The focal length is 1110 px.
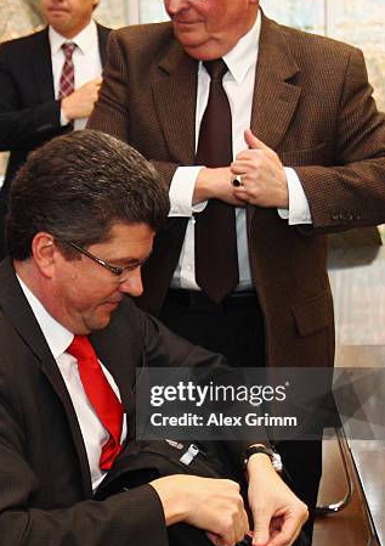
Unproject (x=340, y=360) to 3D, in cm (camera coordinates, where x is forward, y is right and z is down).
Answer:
(269, 36, 21)

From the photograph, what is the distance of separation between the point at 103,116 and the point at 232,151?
0.30 meters

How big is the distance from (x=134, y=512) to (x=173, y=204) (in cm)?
93

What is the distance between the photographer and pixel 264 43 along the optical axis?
7.90 feet

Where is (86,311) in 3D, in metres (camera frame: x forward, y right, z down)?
(1.70, -0.16, 0.06)

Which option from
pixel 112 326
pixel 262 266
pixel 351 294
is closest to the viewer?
pixel 112 326

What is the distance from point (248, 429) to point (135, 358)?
23cm

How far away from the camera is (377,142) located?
7.74ft

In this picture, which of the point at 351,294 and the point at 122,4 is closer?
the point at 351,294

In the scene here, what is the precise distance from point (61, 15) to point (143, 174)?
304 centimetres

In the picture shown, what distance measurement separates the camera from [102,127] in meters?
2.43

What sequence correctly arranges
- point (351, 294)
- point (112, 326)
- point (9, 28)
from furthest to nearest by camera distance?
point (9, 28) > point (351, 294) > point (112, 326)

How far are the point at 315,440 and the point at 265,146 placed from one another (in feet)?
2.02

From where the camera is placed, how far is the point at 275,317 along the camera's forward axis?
92.0 inches

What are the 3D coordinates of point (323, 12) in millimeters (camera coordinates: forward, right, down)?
(6845, 803, -1592)

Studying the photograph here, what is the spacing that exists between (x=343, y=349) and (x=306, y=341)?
48 cm

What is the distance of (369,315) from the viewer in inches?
132

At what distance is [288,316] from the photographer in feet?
7.74

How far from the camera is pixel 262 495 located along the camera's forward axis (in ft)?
5.61

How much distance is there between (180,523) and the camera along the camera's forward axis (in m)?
1.55

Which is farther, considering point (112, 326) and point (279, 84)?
point (279, 84)

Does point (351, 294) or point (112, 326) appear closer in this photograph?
point (112, 326)

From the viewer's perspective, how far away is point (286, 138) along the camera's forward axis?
2368 mm
